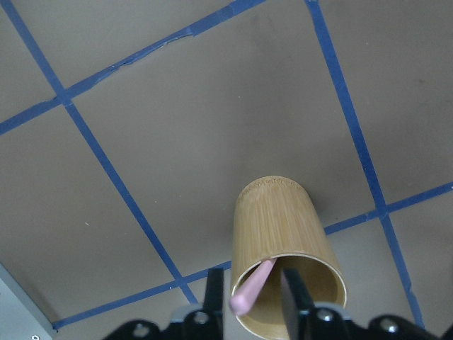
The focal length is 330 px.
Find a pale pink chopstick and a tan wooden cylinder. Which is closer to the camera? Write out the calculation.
Pale pink chopstick: at (249, 290), depth ≈ 17.8 cm
Tan wooden cylinder: at (283, 220), depth ≈ 25.0 cm
Compare the depths: 17.8 < 25.0
Closer to the camera: pale pink chopstick
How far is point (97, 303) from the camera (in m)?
0.401
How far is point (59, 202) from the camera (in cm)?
35.2
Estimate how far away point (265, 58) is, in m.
0.288
